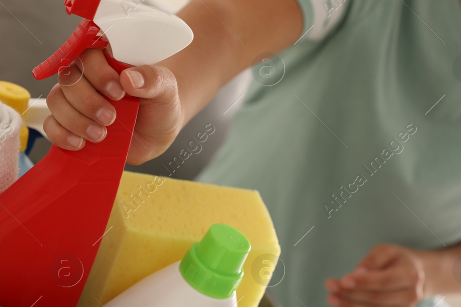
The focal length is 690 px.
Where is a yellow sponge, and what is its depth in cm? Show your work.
Position in the image: (173, 233)
Edge pixels: (101, 246), (273, 225)
Span in pixels = √((273 − 101)² + (246 − 225)²) = 173 px
Physical span ≈ 15.0 cm
Depth = focal length × physical span ÷ span in pixels = 690 × 15.0 ÷ 173 = 59.8 cm
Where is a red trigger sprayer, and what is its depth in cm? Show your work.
Position in the image: (65, 182)
Edge pixels: (9, 305), (140, 3)
Span in pixels = √((140 − 9)² + (305 − 3)²) = 329 px
Physical span ≈ 24.1 cm
Depth = focal length × physical span ÷ span in pixels = 690 × 24.1 ÷ 329 = 50.5 cm
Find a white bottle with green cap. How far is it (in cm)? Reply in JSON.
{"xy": [184, 301], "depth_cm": 54.3}
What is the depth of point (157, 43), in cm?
49.1
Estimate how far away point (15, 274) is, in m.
0.512
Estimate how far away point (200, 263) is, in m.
0.542
